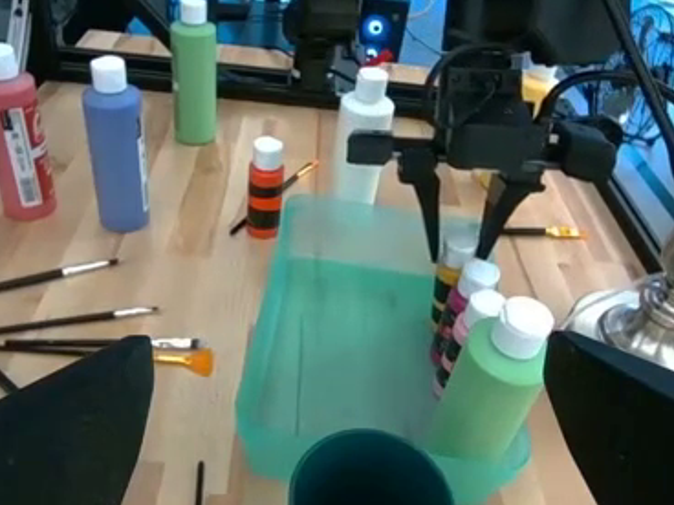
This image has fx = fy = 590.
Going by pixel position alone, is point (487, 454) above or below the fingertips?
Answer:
below
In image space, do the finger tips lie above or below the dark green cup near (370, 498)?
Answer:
above
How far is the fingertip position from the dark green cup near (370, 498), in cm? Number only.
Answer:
26.3
